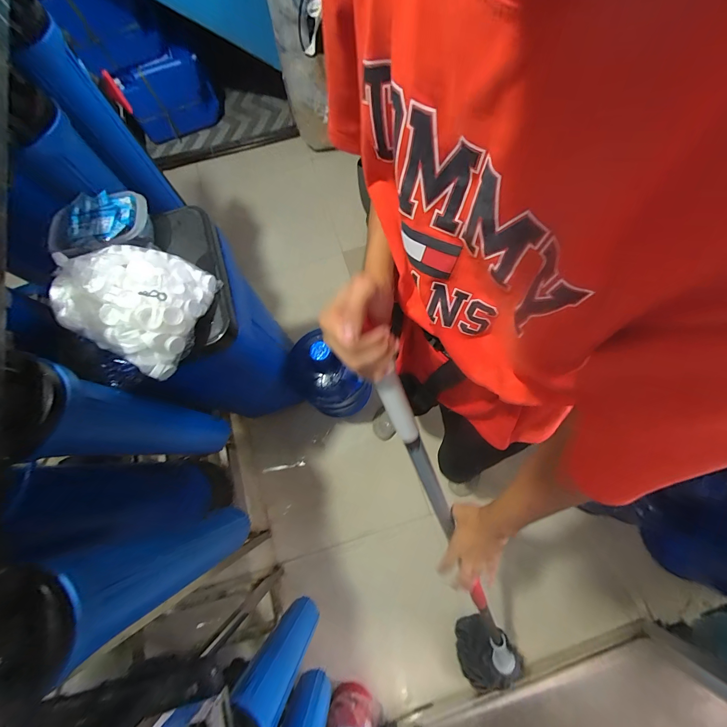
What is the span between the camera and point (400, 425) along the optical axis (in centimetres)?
39.8

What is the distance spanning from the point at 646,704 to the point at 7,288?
1896mm

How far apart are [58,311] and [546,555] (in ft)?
5.329

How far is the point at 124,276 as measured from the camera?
0.534 m

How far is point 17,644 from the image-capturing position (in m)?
0.304

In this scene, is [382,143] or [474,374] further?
[474,374]

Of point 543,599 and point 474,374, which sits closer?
point 474,374

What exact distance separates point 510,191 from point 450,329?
16.9cm

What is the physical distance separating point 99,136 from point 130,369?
538mm

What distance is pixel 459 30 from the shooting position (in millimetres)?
163

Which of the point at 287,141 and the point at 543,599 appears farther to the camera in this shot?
the point at 287,141

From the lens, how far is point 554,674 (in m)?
1.035

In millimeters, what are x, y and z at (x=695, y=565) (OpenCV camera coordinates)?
(1015, 617, 993)

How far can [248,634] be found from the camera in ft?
3.621

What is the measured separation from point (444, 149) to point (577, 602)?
1.539m

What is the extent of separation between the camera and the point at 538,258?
0.205 meters

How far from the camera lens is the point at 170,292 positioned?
54.0 cm

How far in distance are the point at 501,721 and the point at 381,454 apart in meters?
0.917

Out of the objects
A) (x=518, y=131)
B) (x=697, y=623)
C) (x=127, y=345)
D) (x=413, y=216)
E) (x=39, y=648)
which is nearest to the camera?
(x=518, y=131)

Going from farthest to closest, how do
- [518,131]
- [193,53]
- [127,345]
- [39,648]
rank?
[193,53] > [127,345] > [39,648] > [518,131]

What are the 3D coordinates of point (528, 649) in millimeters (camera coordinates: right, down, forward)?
(548, 951, 1080)

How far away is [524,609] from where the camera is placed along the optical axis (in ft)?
3.777

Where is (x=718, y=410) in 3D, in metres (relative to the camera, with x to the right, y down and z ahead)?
(0.166, 0.022, 0.152)
